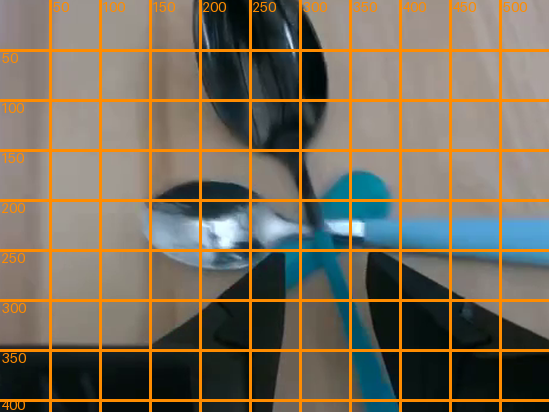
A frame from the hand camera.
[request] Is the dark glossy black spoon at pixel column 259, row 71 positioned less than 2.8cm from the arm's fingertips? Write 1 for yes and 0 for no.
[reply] 0
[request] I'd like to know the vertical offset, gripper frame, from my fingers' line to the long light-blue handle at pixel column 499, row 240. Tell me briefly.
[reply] A correction of 0.4cm up.
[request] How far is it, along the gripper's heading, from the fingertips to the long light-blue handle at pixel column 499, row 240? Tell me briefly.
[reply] 0.9cm.
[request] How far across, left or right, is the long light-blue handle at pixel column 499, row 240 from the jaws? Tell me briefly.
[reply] Roughly 5.4cm right.
